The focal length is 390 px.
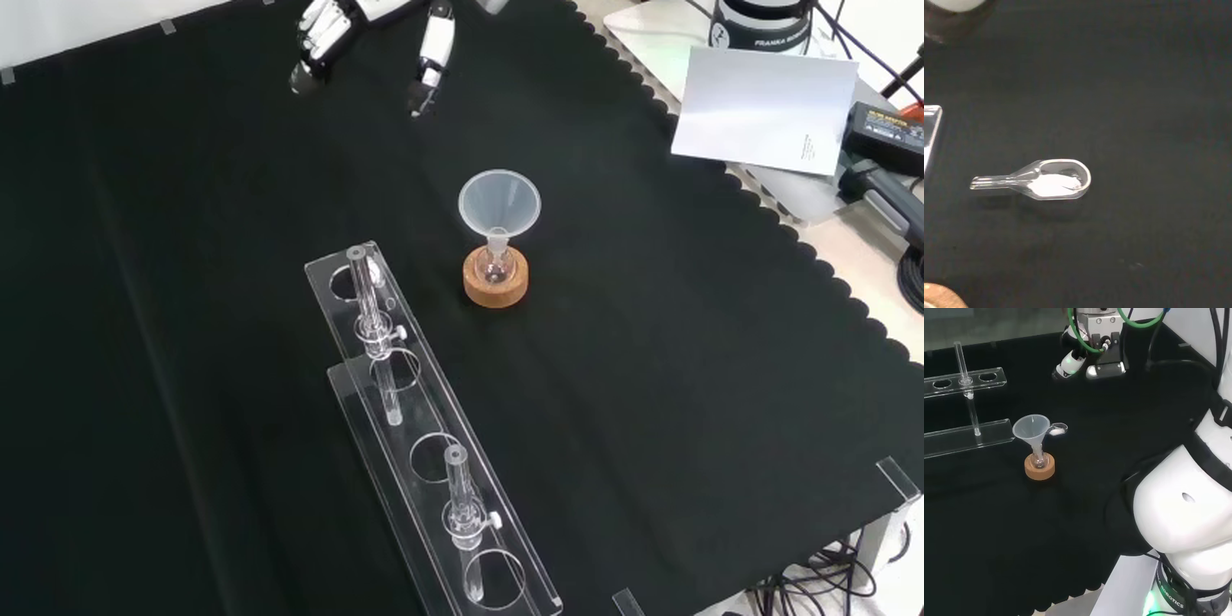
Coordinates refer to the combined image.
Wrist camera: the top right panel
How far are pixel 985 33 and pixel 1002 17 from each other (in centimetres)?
3.9

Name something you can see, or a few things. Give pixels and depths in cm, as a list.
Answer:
- weighing funnel [1050,181]: 35.2 cm

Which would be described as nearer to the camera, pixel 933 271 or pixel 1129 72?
pixel 933 271

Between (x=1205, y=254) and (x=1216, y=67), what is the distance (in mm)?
229

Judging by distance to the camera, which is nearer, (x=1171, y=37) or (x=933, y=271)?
(x=933, y=271)

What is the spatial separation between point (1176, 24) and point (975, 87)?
0.261 m

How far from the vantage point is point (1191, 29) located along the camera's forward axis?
49.4 cm

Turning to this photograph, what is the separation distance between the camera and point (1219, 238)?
32.7cm

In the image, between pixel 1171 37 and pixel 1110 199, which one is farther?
pixel 1171 37

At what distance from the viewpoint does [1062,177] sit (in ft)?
1.165

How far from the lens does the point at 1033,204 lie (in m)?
0.348

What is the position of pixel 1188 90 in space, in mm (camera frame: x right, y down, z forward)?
(119, -68, 430)

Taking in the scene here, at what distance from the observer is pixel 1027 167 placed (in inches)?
14.06

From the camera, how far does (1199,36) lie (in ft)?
1.592

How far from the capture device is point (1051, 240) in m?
0.328

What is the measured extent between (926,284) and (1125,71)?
0.303 metres

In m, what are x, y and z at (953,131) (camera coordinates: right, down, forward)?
(-0.128, -0.023, 0.403)

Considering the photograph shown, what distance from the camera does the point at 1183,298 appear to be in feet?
0.981
